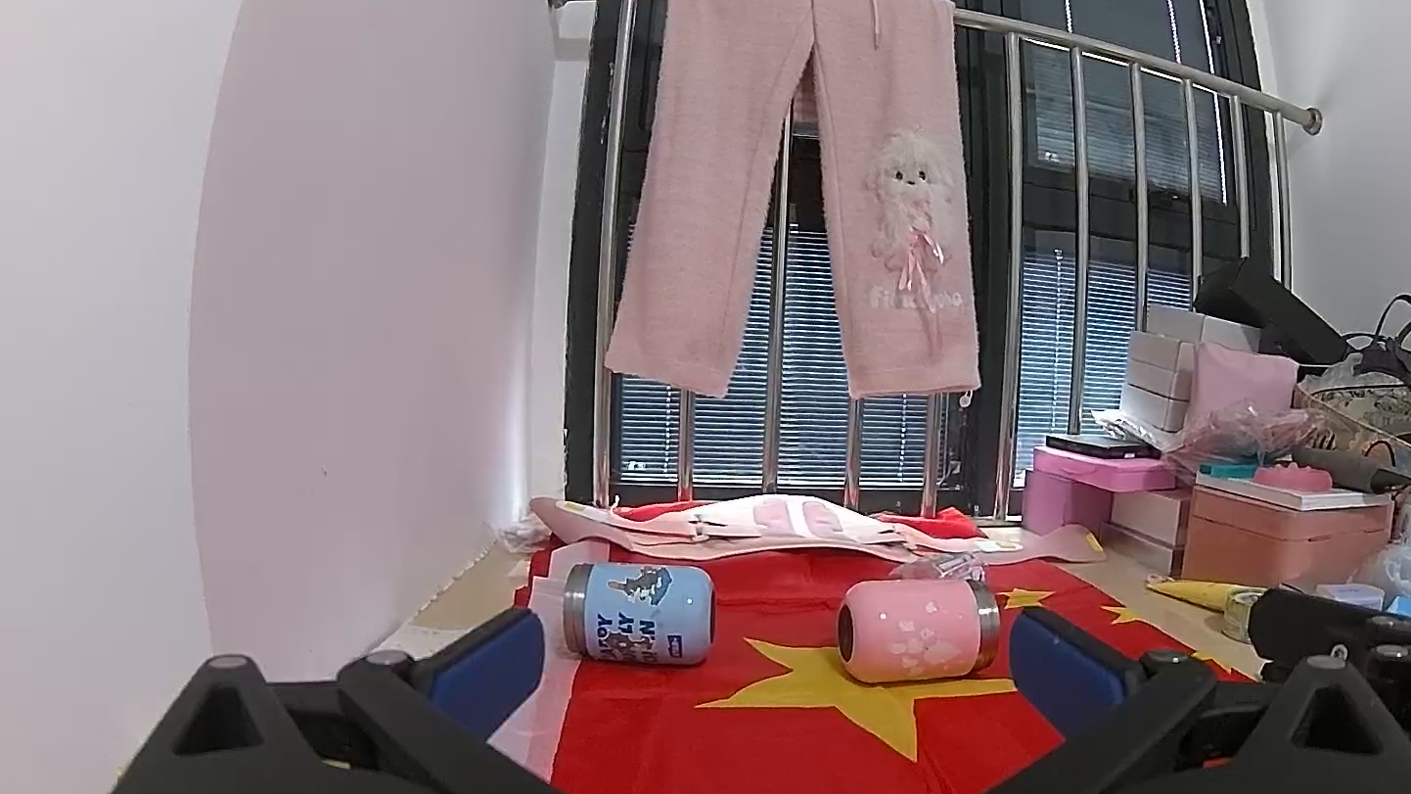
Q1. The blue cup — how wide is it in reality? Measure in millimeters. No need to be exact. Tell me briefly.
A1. 77 mm

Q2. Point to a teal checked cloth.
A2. I can't spot any teal checked cloth.

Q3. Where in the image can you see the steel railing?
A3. (x=1139, y=139)

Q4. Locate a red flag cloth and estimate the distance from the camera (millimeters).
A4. (x=784, y=721), 459 mm

